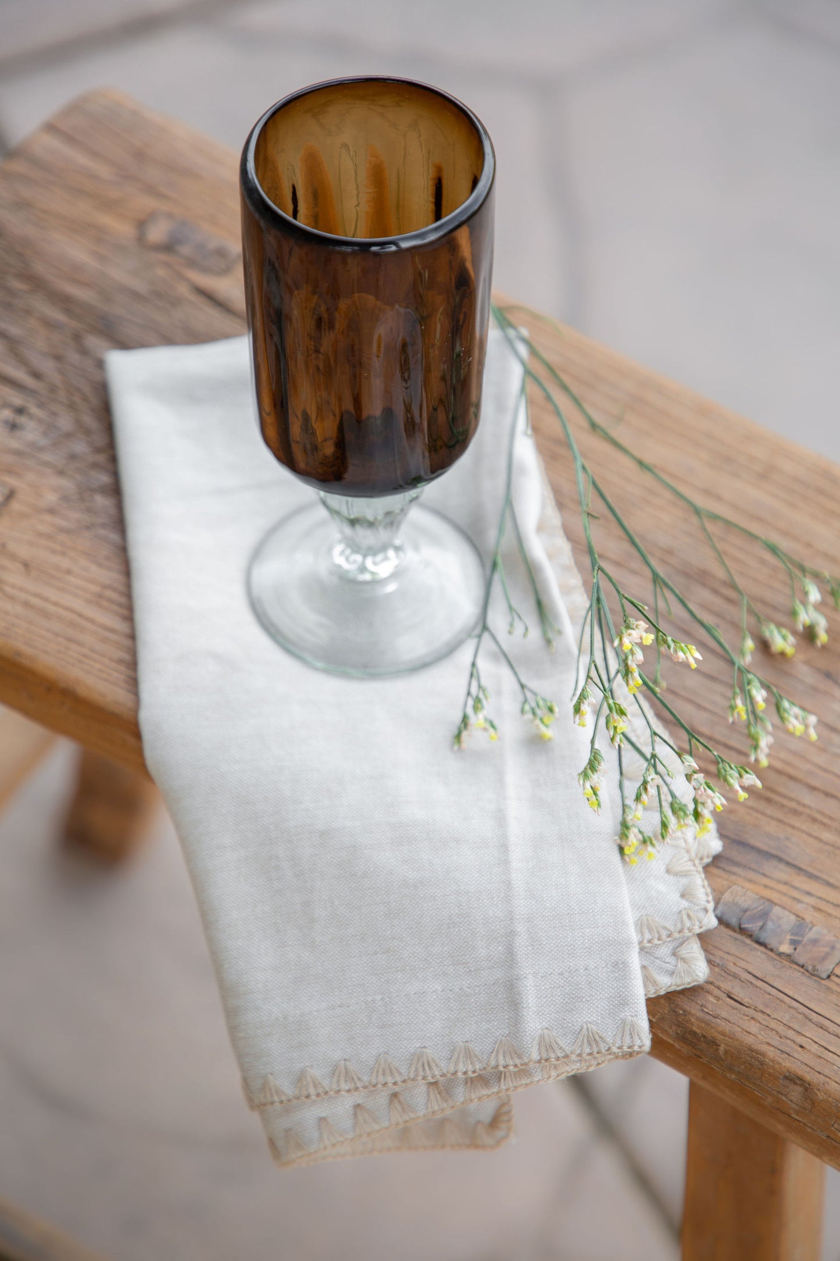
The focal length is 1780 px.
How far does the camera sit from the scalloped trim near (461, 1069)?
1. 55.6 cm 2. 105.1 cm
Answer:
1
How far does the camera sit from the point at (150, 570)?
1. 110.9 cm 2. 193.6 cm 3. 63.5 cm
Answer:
3
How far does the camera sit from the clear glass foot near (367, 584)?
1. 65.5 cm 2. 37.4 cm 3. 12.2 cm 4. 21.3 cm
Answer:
1
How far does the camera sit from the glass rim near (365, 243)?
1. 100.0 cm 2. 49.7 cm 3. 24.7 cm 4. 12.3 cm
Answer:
2
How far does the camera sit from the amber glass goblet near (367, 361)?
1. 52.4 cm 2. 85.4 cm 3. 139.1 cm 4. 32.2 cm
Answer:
1
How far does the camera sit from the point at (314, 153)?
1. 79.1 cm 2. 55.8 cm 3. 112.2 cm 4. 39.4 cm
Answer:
2
